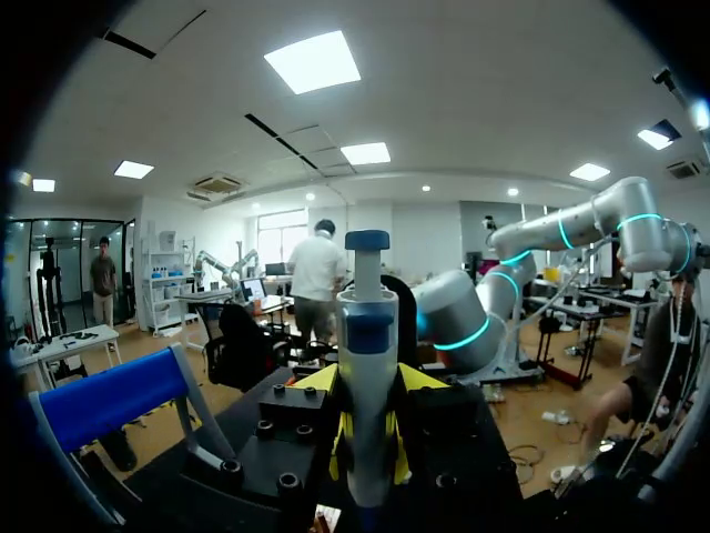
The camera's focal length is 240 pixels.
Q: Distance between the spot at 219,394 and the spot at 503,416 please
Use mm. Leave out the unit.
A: 2384
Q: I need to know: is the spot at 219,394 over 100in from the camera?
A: no
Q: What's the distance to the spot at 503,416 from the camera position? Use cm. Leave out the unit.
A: 132.0
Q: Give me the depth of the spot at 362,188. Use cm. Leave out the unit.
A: 429.3
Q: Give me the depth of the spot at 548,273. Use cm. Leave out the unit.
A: 368.7
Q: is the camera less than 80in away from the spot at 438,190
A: no
